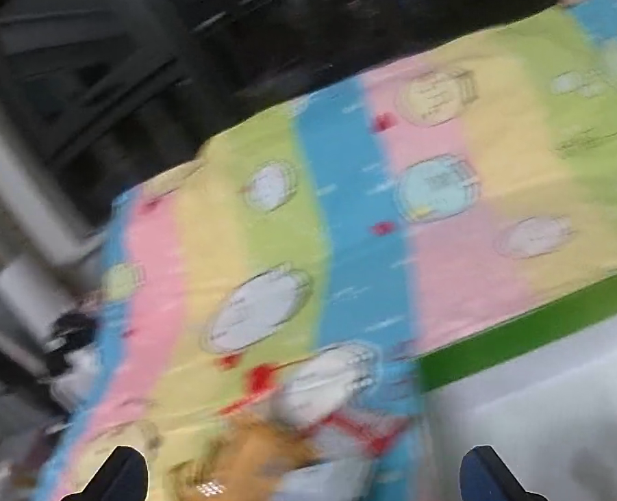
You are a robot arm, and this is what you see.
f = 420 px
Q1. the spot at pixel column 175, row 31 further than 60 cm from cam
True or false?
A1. True.

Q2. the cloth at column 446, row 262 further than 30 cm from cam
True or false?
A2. True.

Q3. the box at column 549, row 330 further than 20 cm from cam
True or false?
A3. True.

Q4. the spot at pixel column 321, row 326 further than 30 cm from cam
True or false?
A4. True.

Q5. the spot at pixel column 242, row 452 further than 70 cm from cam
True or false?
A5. False.

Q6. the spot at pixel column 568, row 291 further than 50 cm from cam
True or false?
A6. False.

